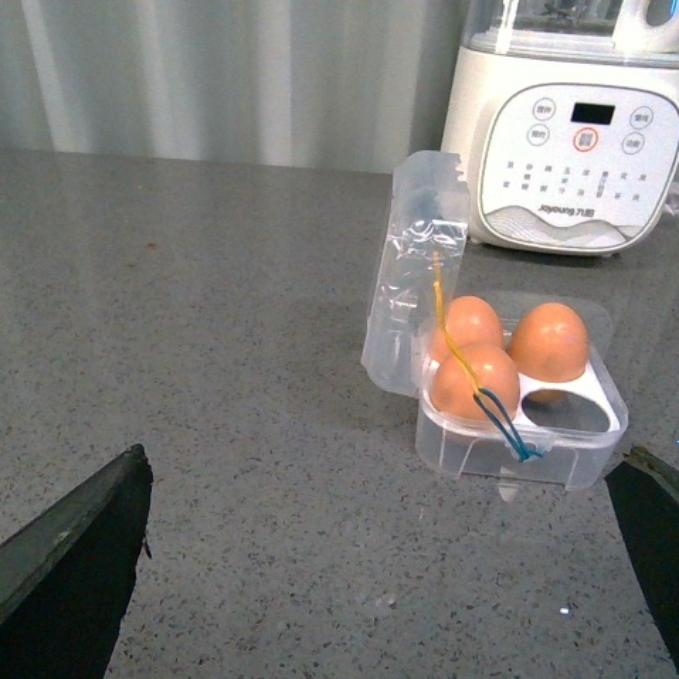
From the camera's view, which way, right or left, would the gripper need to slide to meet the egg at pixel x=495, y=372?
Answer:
right
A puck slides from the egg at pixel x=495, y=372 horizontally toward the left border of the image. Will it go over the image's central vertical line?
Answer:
yes
